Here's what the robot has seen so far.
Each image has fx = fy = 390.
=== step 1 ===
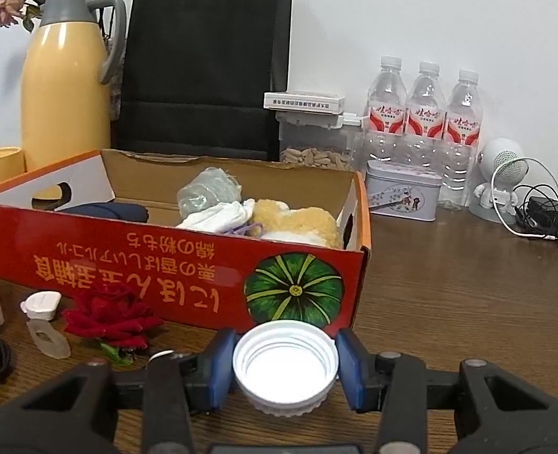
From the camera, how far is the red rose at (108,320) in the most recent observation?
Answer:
About 21.2 cm
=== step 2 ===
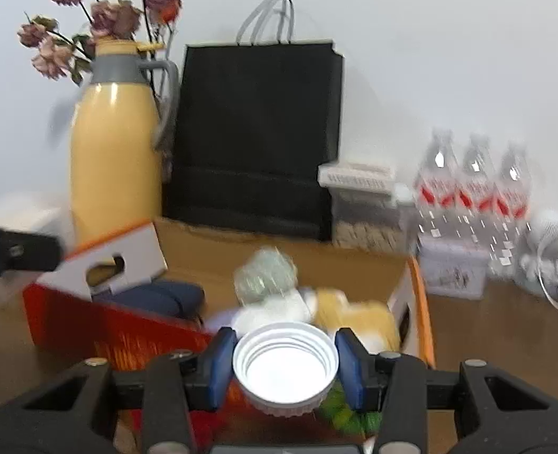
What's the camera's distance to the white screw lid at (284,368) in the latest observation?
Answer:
About 11.8 cm
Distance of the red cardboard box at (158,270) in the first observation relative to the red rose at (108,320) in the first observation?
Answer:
About 4.8 cm
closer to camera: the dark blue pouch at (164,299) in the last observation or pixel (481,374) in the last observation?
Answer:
Pixel (481,374) in the last observation
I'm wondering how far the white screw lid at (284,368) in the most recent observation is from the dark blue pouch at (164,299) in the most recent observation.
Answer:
About 24.4 cm
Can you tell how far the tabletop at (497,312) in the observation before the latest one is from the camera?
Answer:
About 29.9 cm
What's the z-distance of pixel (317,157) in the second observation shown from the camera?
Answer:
About 54.8 cm
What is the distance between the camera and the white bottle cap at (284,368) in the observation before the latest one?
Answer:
About 11.9 cm
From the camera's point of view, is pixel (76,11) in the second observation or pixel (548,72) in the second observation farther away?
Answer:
Pixel (76,11) in the second observation
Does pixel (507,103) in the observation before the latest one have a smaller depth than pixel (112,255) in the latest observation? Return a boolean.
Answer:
False
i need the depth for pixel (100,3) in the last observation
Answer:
About 49.8 cm
